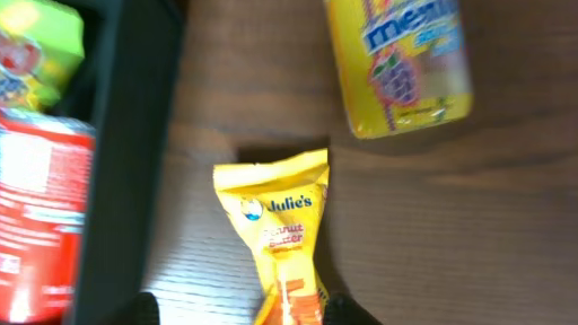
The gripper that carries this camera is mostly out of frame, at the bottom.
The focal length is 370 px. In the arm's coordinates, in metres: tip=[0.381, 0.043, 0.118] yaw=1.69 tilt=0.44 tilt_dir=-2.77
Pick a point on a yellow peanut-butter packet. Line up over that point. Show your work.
Yellow peanut-butter packet: at (282, 255)
Going straight down, the gripper lands at: (260, 248)
Error right in the image ≈ 0.013 m
Error up in the image ≈ -0.005 m
Image right, in the arm's axes = (cos(yaw), sin(yaw)) = (cos(1.69), sin(1.69)) = (-0.119, 0.993)
Image up, in the arm's axes = (-sin(yaw), cos(yaw)) = (-0.993, -0.119)
Move = error right × image right + error up × image up = 0.013 × (-0.119, 0.993) + (-0.005) × (-0.993, -0.119) = (0.003, 0.014) m
Goal = tip + move = (0.381, 0.043) + (0.003, 0.014) = (0.384, 0.057) m
Distance to move = √(0.003² + 0.014²) = 0.014 m
Lined up before the move (within 0.02 m)? 0.014 < 0.02, so yes
